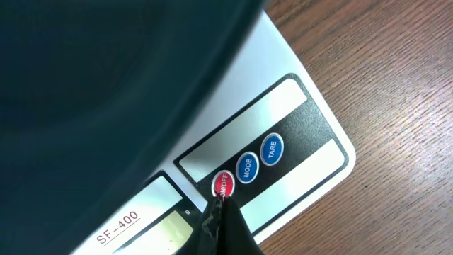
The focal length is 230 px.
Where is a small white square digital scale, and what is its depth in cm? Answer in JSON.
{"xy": [263, 151], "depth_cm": 10.9}
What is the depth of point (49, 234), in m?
0.107
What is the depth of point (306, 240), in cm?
13.4
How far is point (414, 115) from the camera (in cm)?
13.1
